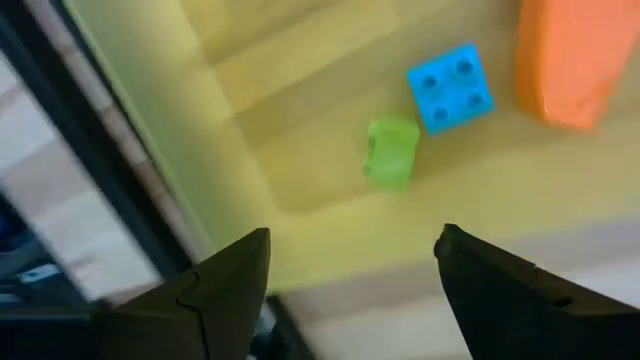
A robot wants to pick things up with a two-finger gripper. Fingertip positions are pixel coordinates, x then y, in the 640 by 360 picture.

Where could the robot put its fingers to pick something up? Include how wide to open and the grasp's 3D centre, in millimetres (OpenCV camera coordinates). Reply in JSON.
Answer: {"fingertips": [[331, 133], [451, 163]], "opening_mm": 68, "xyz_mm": [38, -20, 182]}

